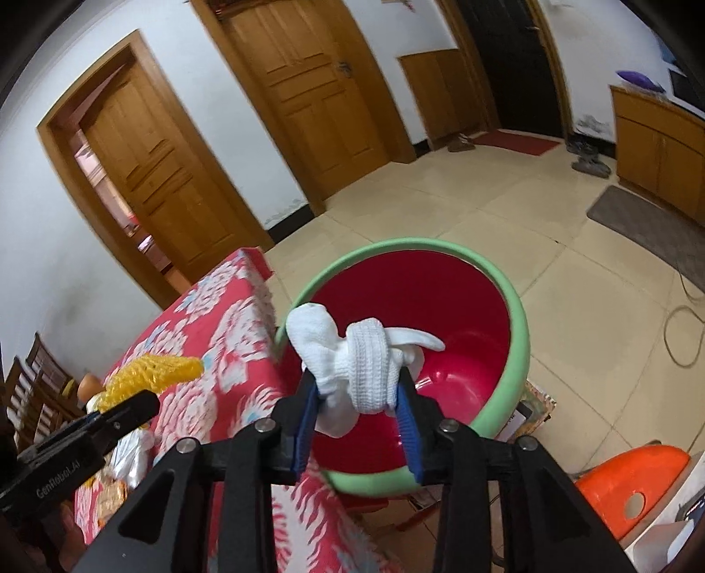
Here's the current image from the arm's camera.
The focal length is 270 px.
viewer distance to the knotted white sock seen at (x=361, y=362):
11 centimetres
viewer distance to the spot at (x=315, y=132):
173 centimetres
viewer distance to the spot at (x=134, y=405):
12 centimetres
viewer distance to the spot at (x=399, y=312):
35 centimetres
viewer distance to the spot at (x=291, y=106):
153 centimetres
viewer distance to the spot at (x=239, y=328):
28 centimetres
